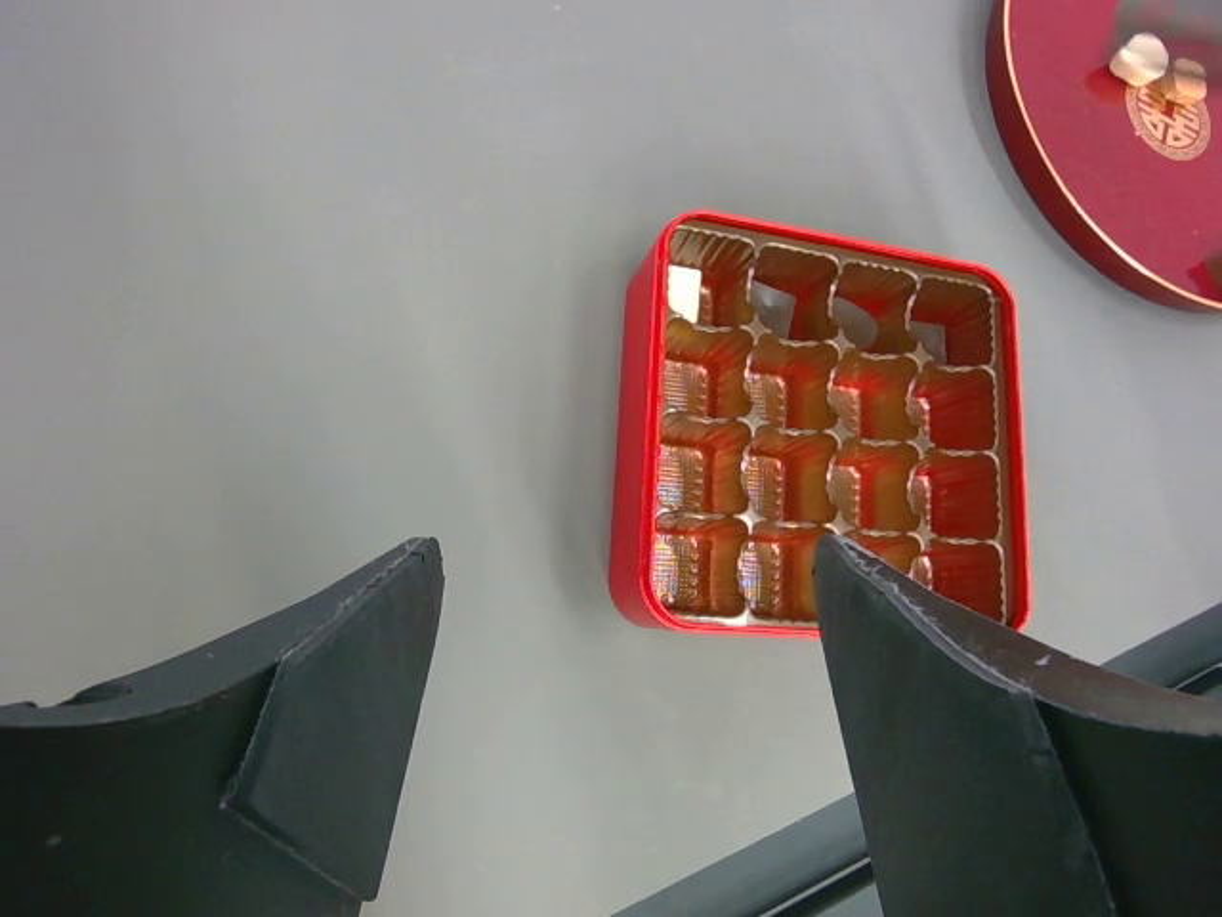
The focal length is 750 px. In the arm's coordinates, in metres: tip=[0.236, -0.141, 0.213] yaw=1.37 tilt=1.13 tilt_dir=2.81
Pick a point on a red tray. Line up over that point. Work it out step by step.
Red tray: pixel (821, 383)
Going straight down, the gripper lands at: (517, 604)
Gap right in the image: about 0.141 m
Gap up in the image: about 0.105 m
Image right, in the arm's axes = (cos(yaw), sin(yaw)) = (cos(1.37), sin(1.37)) = (0.199, 0.980)
Image up, in the arm's axes = (-sin(yaw), cos(yaw)) = (-0.980, 0.199)
Move = gap right * image right + gap up * image up = 0.141 * (0.199, 0.980) + 0.105 * (-0.980, 0.199) = (-0.075, 0.159) m
New position = tip + move = (0.236, -0.141) + (-0.075, 0.159) = (0.161, 0.018) m
Length of the move = sqrt((-0.075)^2 + 0.159^2) = 0.176 m
Lined up before the move (within 0.02 m)? 0.176 >= 0.02, so no
